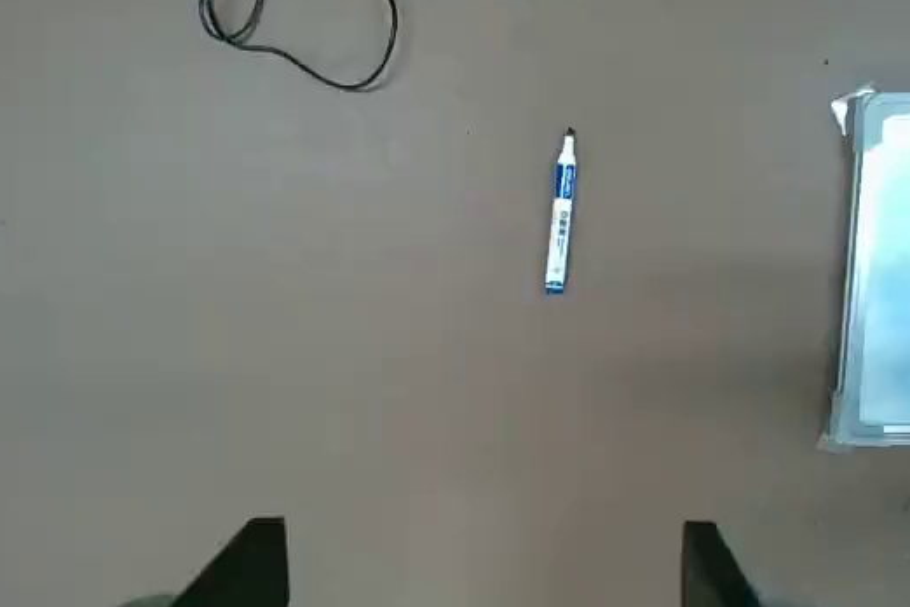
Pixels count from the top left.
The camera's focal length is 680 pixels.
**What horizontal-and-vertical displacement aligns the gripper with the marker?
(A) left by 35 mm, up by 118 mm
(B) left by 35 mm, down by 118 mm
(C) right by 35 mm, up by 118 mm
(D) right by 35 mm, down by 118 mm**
C

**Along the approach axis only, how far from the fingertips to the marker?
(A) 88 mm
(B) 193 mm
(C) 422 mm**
C

